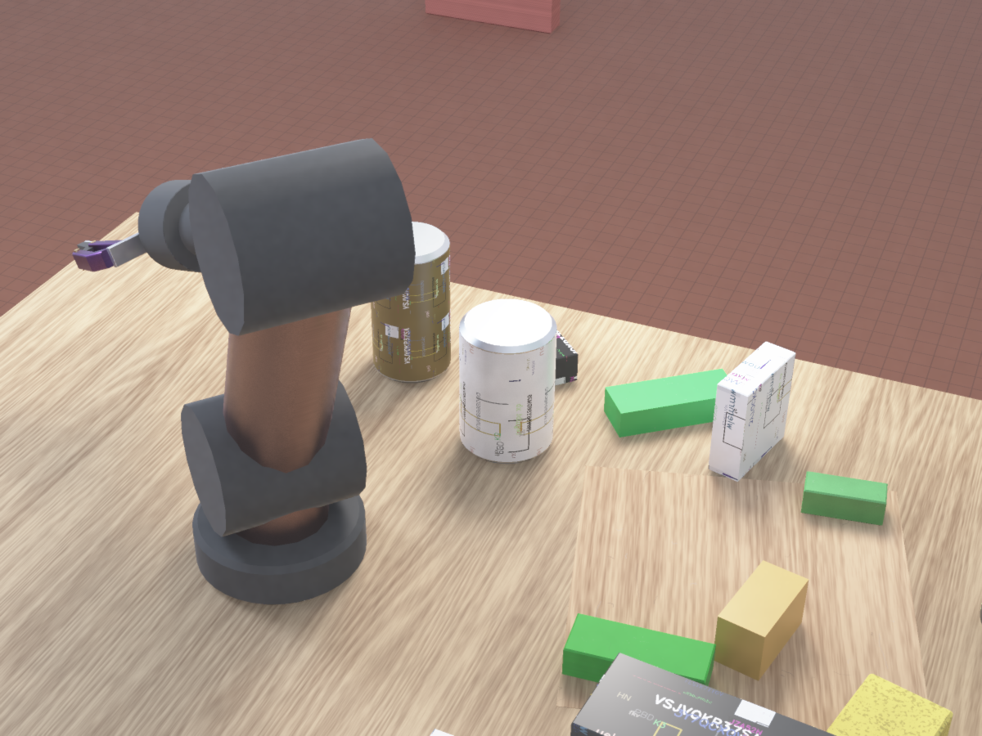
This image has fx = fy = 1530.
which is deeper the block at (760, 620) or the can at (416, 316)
can
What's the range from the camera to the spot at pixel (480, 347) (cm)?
113
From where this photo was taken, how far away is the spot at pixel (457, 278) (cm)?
263
